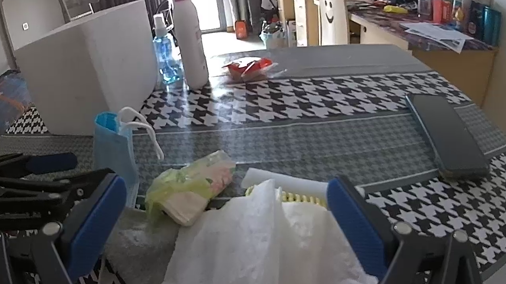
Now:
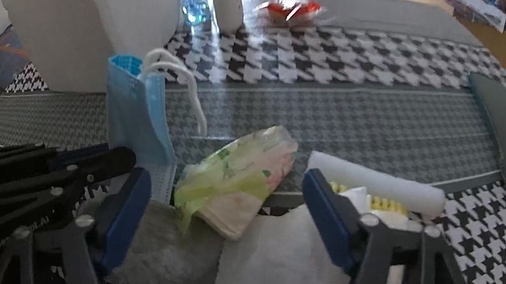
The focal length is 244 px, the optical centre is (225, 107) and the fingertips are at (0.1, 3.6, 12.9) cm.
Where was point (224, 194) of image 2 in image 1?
[178, 192]
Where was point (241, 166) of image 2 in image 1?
[191, 175]
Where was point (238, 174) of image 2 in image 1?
[189, 180]
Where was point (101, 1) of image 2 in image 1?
[97, 63]
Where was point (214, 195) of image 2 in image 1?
[171, 191]
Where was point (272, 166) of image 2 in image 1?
[214, 176]
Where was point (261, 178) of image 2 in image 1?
[206, 183]
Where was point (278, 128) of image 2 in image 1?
[220, 152]
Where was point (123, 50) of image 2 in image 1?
[113, 104]
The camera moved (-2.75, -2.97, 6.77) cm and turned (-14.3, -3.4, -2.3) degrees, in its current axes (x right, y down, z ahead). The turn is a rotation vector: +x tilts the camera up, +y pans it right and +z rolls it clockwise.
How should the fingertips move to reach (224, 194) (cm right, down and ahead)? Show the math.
Match in image 1: (178, 192)
Lens distortion: small
Corrected for the turn = (178, 192) rotated by (14.3, 3.4, 2.3) degrees = (193, 126)
Shift in y = 126 − 194 = -68 px
Pixels from centre = 126 − 107 = 19 px
Depth = (focal length × move down − pixels from centre × move ahead) ÷ shift = (244 × (-2.97) − 19 × 6.77) ÷ (-68) = (-724.68 − 128.63) ÷ (-68) = -853.31 ÷ (-68) = 12.5 cm
Right of the camera ≈ -0.1 cm
Down from the camera ≈ 4.7 cm
From the fingertips = (right, down, depth) − fingertips = (-0.1, 4.7, 12.5) − (0.1, 3.6, 12.9) = (-0.2, 1.1, -0.4) cm
If I closed now, would that point be between the fingertips? yes
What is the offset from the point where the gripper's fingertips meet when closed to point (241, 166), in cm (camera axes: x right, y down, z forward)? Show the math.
Match in image 1: (191, 175)
Lens distortion: small
Corrected for the turn = (191, 175) rotated by (14.3, 3.4, 2.3) degrees = (205, 111)
Shift in y = 111 − 166 = -55 px
Pixels from centre = 111 − 107 = 4 px
Depth = (focal length × move down − pixels from centre × move ahead) ÷ shift = (244 × (-2.97) − 4 × 6.77) ÷ (-55) = (-724.68 − 27.08) ÷ (-55) = -751.76 ÷ (-55) = 13.7 cm
Right of the camera = (x − centre x) × depth ÷ focal length = (241 − 225) × 13.7 ÷ 244 = 0.9 cm
Down from the camera = (y − centre y) × depth ÷ focal length = (166 − 107) × 13.7 ÷ 244 = 3.3 cm
From the fingertips = (right, down, depth) − fingertips = (0.9, 3.3, 13.7) − (0.1, 3.6, 12.9) = (0.8, -0.3, 0.8) cm
If I closed now, would that point be between the fingertips? maybe
